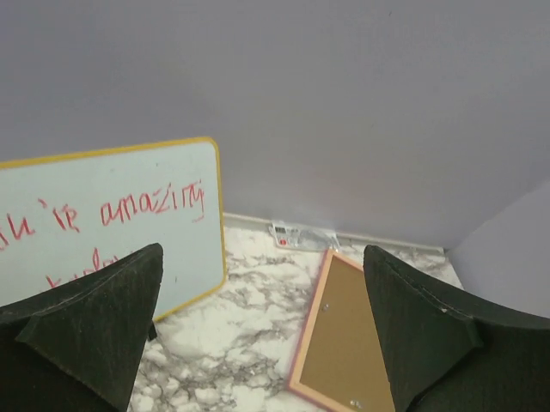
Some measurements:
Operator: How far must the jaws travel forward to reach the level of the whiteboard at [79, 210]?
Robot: ~0.184 m
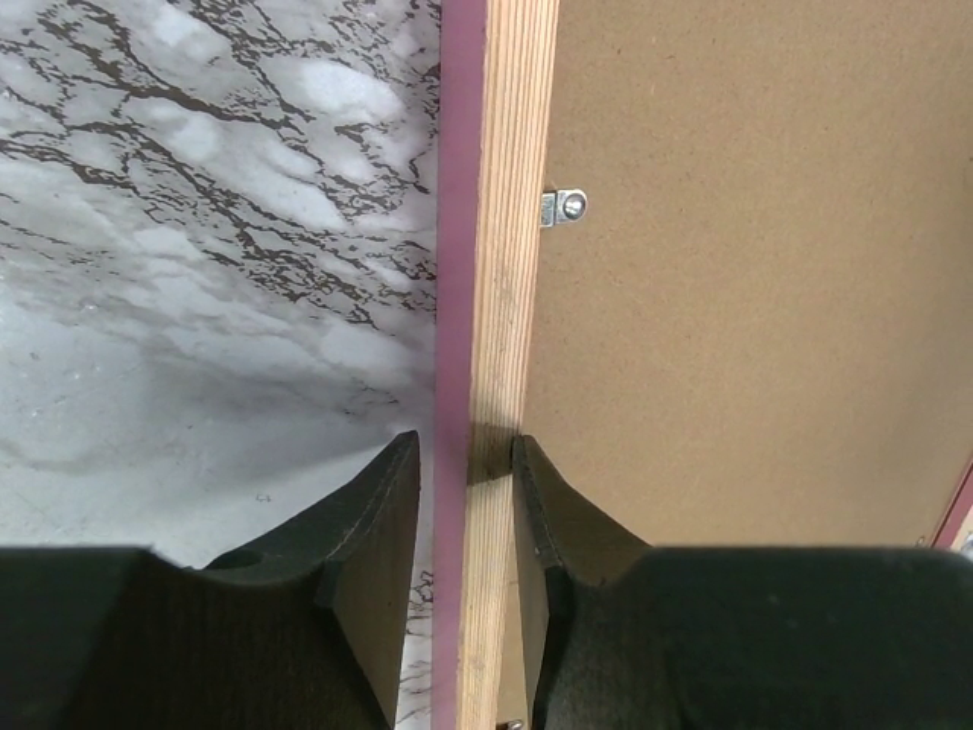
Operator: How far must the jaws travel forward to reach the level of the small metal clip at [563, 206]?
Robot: ~0.040 m
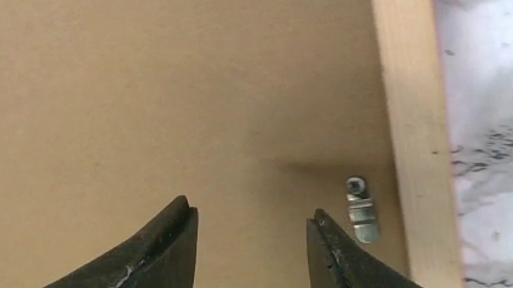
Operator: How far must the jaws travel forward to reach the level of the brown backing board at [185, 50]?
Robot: ~0.065 m
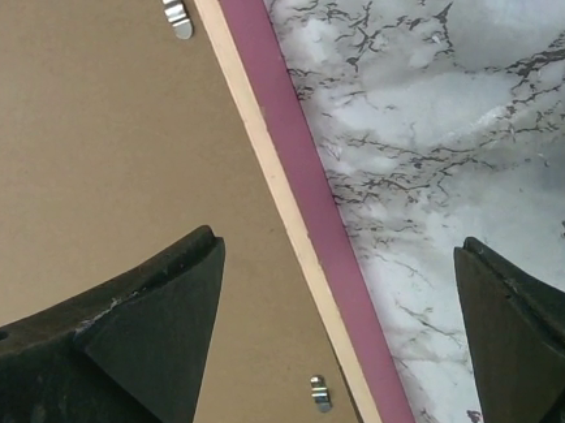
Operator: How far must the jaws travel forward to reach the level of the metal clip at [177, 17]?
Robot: ~0.095 m
